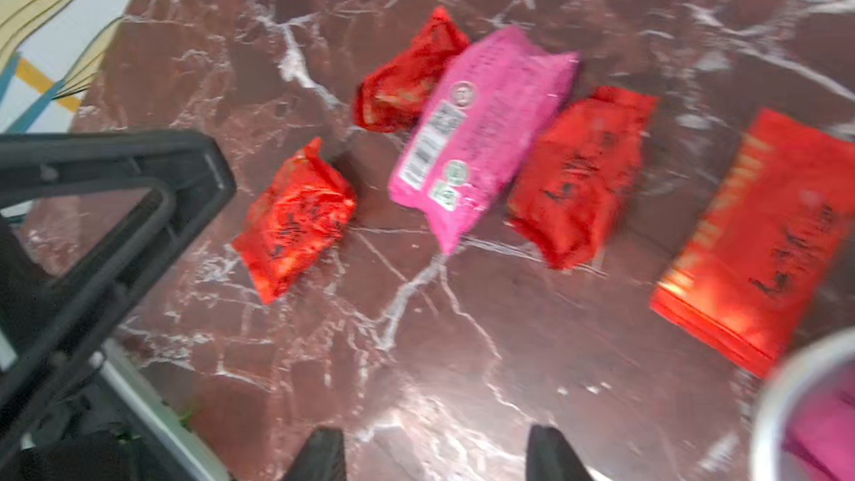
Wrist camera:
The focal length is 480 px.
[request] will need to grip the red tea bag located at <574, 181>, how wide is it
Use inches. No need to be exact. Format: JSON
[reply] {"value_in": 2}
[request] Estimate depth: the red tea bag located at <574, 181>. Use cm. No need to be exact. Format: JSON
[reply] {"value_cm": 24}
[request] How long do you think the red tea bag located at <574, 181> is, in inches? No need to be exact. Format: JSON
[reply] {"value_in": 3}
